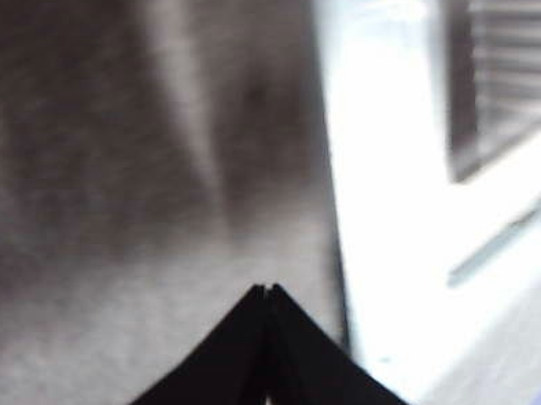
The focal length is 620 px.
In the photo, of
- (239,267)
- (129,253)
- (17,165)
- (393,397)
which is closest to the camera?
(393,397)

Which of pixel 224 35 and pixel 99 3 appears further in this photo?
pixel 224 35

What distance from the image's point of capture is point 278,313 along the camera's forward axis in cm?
11.4

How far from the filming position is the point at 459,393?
0.918 feet

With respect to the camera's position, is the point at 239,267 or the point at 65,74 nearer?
the point at 65,74

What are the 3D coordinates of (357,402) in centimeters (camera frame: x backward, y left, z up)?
(-8.4, -1.2, -2.7)

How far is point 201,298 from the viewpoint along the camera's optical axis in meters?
0.151

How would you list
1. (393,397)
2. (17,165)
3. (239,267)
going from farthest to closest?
(239,267) → (17,165) → (393,397)

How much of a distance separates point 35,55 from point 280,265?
3.44 inches

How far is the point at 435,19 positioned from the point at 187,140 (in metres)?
0.098

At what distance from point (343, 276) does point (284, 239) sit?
33 millimetres

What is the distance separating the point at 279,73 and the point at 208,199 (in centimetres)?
3.5

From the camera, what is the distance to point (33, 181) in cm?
11.3

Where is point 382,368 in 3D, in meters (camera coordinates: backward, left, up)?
(-0.224, -0.040, -0.059)

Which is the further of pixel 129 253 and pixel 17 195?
pixel 129 253

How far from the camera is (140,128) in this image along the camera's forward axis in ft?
0.413

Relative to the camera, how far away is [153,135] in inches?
5.06

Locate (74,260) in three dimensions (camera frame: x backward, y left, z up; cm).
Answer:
(-12.3, 3.9, -1.1)

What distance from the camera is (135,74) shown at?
0.398 ft

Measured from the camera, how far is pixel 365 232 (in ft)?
0.638

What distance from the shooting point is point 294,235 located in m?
0.170

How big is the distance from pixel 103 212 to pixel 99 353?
3.2cm

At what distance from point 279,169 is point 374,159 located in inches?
1.59
